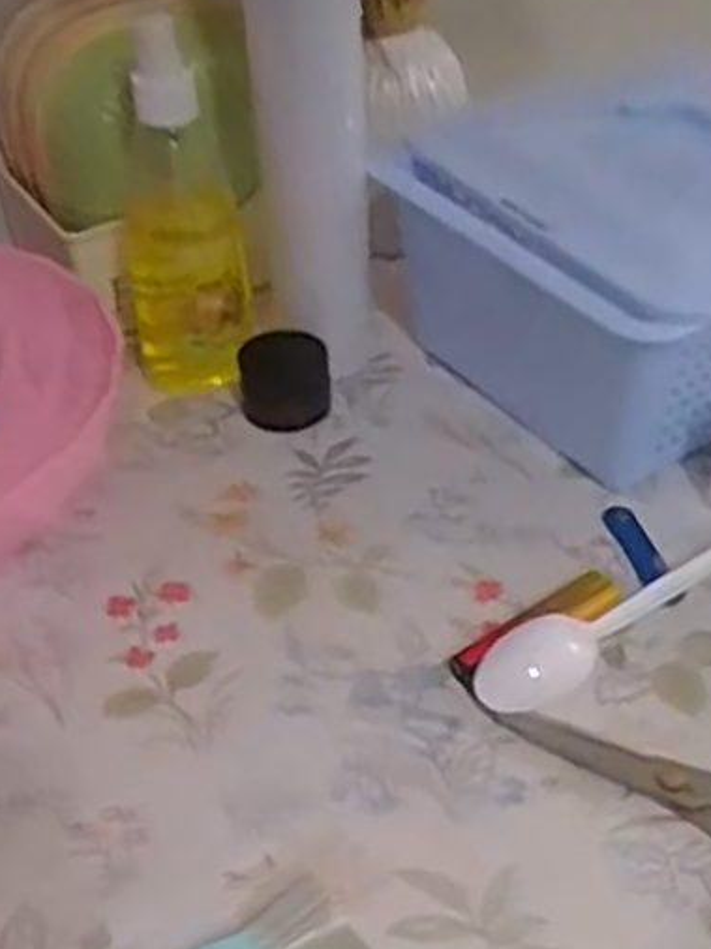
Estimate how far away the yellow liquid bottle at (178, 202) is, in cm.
58.8
